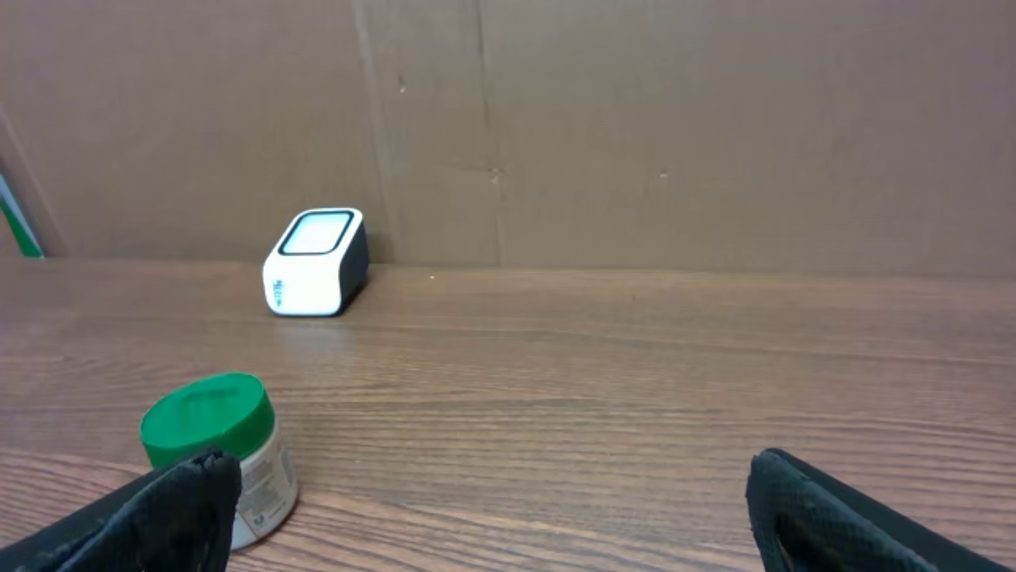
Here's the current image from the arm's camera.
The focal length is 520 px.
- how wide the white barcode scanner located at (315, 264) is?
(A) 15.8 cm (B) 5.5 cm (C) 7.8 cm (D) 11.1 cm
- D
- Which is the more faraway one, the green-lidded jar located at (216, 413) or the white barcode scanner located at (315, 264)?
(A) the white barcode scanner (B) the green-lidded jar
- A
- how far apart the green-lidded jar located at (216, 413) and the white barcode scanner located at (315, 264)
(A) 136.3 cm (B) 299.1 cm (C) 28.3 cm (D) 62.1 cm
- C
